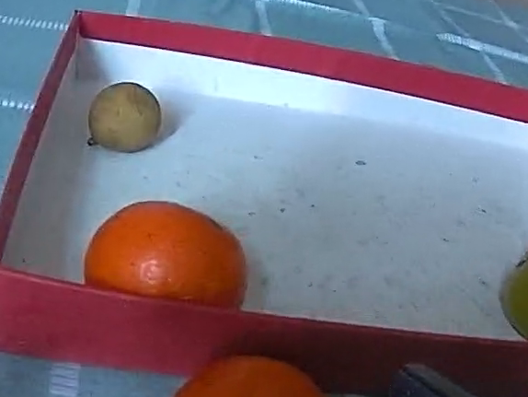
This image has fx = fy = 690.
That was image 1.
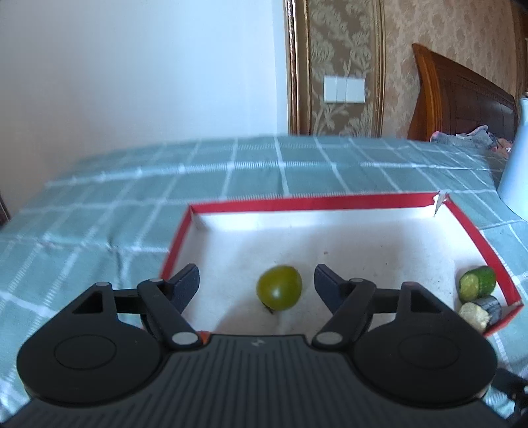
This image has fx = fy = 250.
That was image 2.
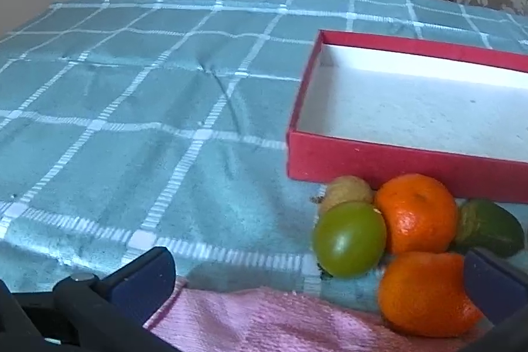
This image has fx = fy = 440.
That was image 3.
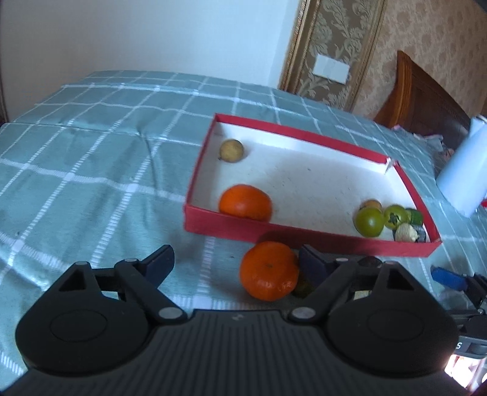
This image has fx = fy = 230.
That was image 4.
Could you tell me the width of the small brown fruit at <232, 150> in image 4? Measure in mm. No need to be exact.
That'd be about 30 millimetres.
